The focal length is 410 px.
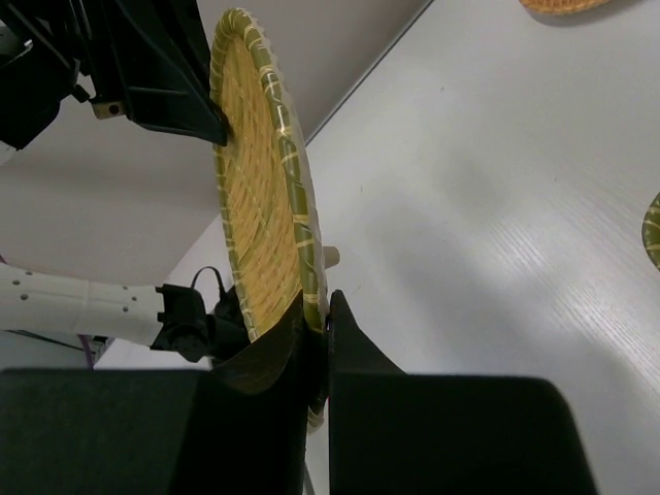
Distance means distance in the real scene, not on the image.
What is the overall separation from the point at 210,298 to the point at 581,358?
590 millimetres

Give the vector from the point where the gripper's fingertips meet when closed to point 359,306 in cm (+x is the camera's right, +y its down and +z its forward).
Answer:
(3.1, 5.8, 35.4)

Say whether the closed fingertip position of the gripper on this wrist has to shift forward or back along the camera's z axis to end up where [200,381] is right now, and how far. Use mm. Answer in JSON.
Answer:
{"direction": "back", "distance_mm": 114}

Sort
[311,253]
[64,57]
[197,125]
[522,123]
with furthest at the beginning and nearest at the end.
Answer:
[522,123], [64,57], [197,125], [311,253]

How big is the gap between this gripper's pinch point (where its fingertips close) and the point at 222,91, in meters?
0.13

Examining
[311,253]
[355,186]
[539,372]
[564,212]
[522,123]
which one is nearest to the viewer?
[311,253]

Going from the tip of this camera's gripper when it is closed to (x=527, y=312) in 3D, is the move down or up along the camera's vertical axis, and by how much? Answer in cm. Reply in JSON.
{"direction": "down", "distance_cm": 4.4}

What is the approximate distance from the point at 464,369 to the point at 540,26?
0.40 meters

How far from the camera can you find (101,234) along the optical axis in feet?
2.50

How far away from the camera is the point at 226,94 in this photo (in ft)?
0.68

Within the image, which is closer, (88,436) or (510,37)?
(88,436)

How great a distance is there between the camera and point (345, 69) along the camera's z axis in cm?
70.5

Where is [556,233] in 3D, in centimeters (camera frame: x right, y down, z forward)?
(20.3, -1.0, 37.5)

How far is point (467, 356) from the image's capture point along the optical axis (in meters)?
0.39

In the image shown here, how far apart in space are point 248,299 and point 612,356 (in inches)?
11.18

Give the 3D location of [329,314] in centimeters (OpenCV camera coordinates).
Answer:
(-0.3, 2.0, 11.6)

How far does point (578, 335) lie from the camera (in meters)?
0.34

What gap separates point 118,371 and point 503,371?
1.263ft

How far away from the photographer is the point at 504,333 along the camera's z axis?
1.232 ft

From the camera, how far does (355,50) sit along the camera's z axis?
68.8 cm

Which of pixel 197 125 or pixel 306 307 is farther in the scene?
pixel 197 125

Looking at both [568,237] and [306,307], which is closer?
[306,307]

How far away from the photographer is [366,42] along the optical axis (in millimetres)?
686

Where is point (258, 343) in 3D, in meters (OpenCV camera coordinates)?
(-0.019, 0.023, 0.093)

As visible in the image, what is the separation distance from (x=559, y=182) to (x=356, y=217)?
10.14 inches

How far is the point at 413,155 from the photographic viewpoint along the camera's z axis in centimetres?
52.9

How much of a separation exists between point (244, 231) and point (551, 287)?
280 millimetres
